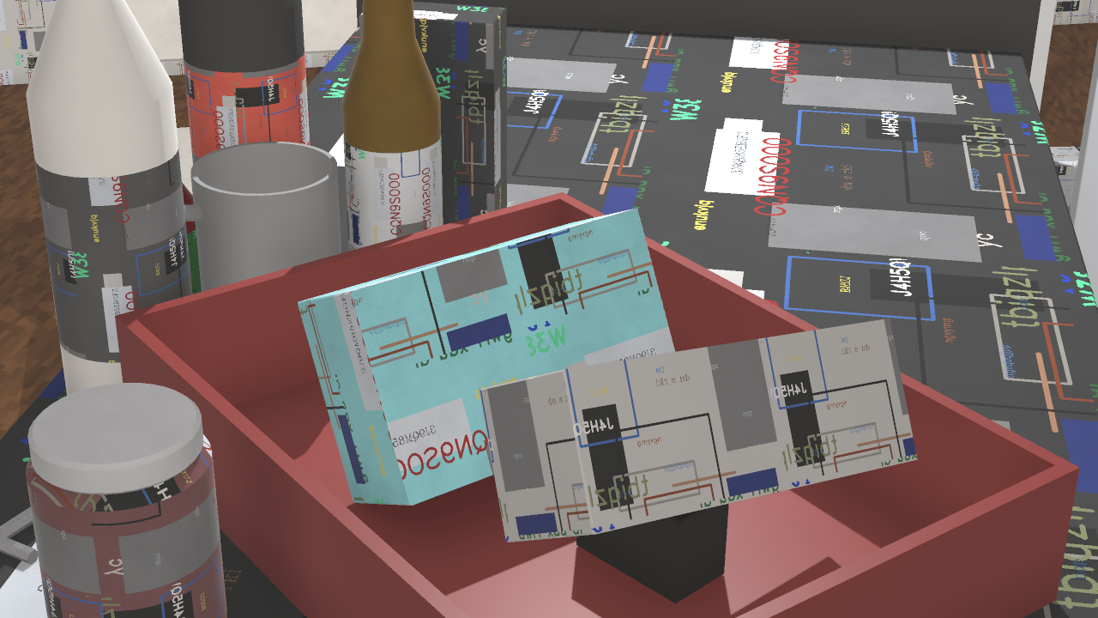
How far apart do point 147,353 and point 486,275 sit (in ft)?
0.602

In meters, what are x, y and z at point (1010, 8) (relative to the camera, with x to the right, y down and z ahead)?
(0.425, -0.277, 1.551)

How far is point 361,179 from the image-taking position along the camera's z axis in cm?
102.5

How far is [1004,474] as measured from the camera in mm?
805

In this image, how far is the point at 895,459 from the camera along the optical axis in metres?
0.786

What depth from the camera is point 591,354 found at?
2.895 feet

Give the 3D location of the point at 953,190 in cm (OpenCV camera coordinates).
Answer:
(30.5, -8.9, 126.7)

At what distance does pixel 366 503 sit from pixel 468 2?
865 millimetres

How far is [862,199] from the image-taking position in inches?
49.23

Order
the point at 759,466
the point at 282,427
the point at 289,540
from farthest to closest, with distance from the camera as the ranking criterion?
the point at 282,427, the point at 289,540, the point at 759,466

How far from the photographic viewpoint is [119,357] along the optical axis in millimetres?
929

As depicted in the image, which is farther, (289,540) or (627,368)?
(289,540)

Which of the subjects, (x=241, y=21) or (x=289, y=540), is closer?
(x=289, y=540)

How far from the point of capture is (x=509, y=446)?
0.722 metres

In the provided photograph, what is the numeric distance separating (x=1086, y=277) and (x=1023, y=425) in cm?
21.7

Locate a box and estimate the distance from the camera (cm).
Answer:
(469,339), 84.4 cm

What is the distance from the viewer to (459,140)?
3.524 ft

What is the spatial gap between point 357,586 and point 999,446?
31.2cm
